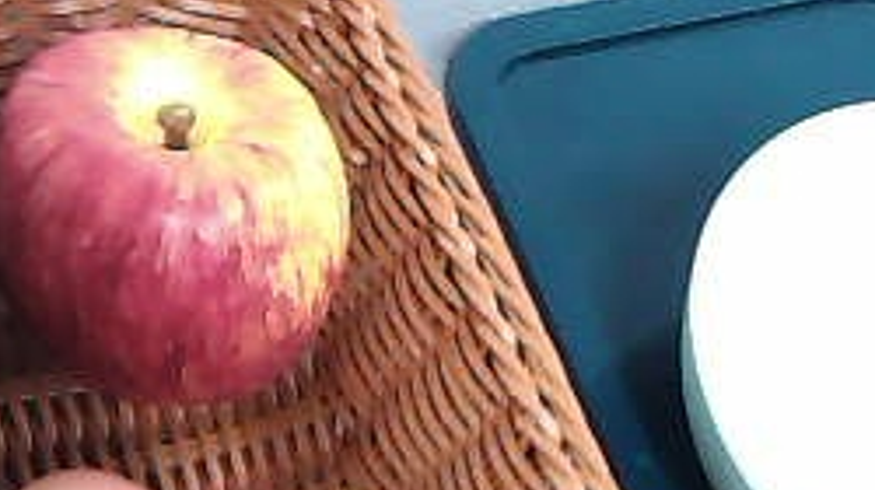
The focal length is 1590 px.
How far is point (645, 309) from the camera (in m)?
0.42
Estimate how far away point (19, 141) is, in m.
0.30
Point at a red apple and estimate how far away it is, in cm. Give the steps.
Pixel: (169, 173)
Opposite edges: (169, 29), (169, 397)
Size in pixels = 397 - 29 = 368 px
True size: about 7.5 cm
Distance from the camera = focal length * true size / size in pixels = 1590 * 7.5 / 368 = 32.4 cm
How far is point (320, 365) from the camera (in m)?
0.37
